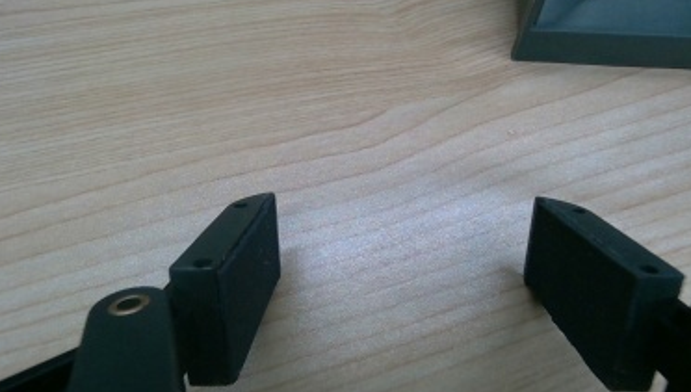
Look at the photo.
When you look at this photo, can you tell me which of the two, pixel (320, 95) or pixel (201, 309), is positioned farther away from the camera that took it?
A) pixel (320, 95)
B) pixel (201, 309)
A
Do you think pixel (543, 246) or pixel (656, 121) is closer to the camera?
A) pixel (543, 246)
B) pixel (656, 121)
A
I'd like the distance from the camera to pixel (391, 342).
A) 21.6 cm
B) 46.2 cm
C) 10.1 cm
C
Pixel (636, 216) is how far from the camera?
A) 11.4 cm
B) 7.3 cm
A
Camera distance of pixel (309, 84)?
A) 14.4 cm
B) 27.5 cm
A
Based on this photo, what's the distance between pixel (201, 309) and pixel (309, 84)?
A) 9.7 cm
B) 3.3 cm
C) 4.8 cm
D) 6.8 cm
A
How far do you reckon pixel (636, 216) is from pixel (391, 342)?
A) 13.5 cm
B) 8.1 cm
B
